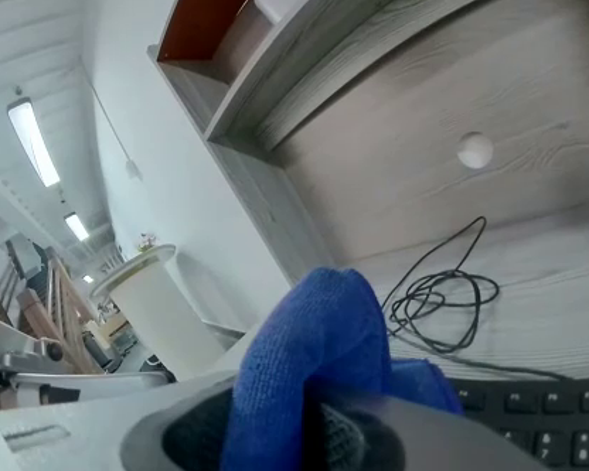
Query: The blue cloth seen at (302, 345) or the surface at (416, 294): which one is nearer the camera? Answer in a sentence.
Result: Of the blue cloth seen at (302, 345) and the surface at (416, 294), nearest the camera position is the blue cloth seen at (302, 345).
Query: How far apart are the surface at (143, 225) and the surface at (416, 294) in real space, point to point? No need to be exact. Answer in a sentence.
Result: Between the surface at (143, 225) and the surface at (416, 294), the distance is 1980 mm.
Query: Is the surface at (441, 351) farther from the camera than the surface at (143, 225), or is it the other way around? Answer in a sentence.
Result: Between the surface at (441, 351) and the surface at (143, 225), the more distant from the lens is the surface at (143, 225).
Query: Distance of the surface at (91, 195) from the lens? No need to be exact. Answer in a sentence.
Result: Looking through the camera, the surface at (91, 195) is about 2492 mm away.
